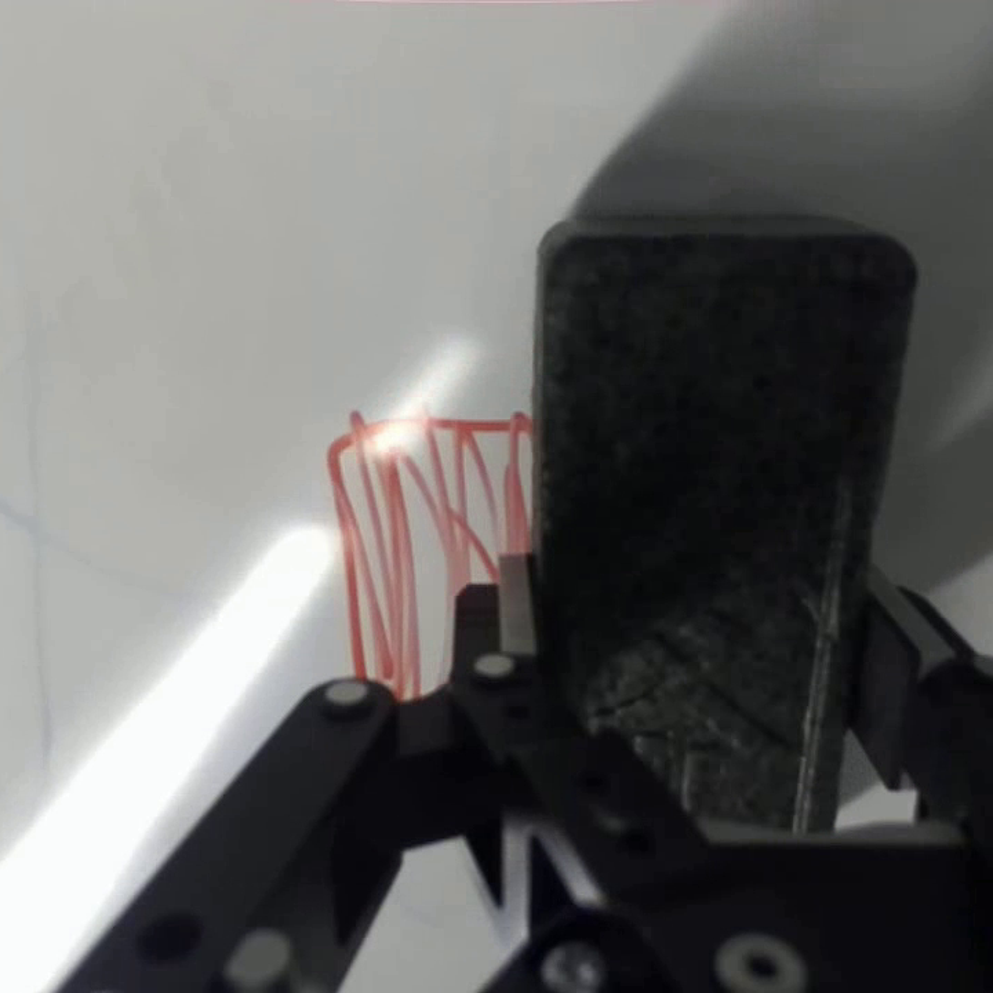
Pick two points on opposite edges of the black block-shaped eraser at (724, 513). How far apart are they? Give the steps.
Physical size ≈ 5.0 cm
Endpoints: (534, 489), (869, 533)
Apparent size = √((869 − 534)² + (533 − 489)²) = 338 px
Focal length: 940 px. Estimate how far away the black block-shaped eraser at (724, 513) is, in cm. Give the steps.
Distance = focal length × physical size / apparent size = 940 × 5.0 / 338 = 13.9 cm
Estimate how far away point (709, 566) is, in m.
0.141
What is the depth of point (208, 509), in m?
0.187
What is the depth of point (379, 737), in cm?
11.3
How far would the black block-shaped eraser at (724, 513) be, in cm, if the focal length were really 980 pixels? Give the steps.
Distance = focal length × physical size / apparent size = 980 × 5.0 / 338 = 14.5 cm
